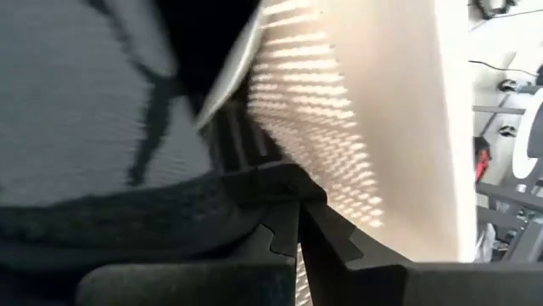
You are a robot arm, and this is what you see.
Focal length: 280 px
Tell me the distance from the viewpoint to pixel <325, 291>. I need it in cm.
Looks like 7.2 cm.
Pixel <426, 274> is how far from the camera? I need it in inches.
Pixel <426, 274> sits about 1.4 in away.
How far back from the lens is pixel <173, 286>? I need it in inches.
It's about 1.4 in away.
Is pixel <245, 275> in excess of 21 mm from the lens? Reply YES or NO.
YES
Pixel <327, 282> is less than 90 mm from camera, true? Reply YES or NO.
YES
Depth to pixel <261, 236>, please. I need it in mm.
The camera is 68 mm from pixel <261, 236>.
